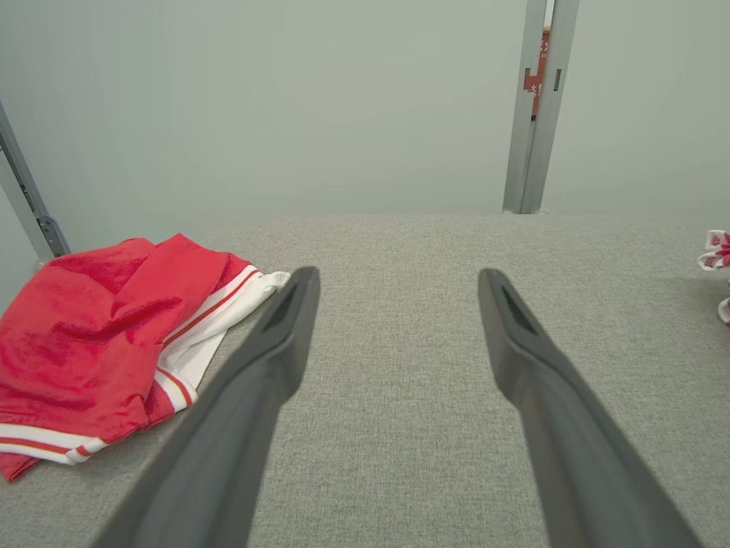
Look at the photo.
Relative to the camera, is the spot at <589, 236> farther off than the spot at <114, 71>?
no

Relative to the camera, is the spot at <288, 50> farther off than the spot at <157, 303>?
yes

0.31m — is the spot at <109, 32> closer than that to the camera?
no

